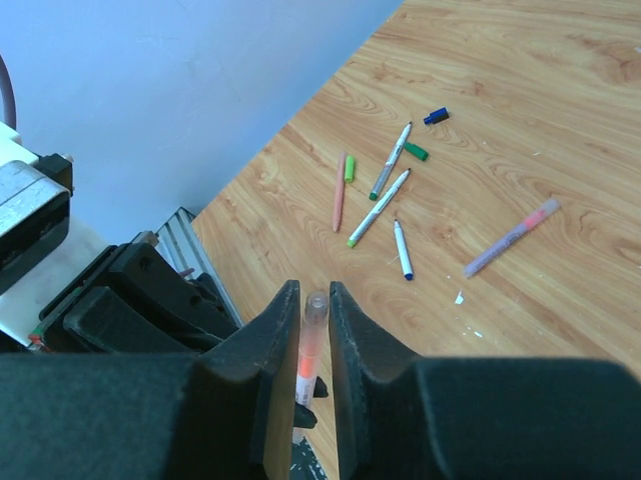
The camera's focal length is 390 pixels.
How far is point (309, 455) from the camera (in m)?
0.41
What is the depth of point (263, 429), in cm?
6.1
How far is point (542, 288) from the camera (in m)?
0.37
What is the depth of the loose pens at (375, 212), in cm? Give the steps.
True span ≈ 12.9 cm
Edges: (349, 245), (409, 170)
Span in pixels = √((409 − 349)² + (245 − 170)²) = 96 px
Depth = focal length × true span ÷ span in pixels = 390 × 12.9 ÷ 96 = 52.4 cm
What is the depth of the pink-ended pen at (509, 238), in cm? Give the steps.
True span ≈ 12.1 cm
Edges: (464, 276), (557, 200)
Span in pixels = √((557 − 464)² + (276 − 200)²) = 120 px
Depth = focal length × true span ÷ span in pixels = 390 × 12.1 ÷ 120 = 39.3 cm
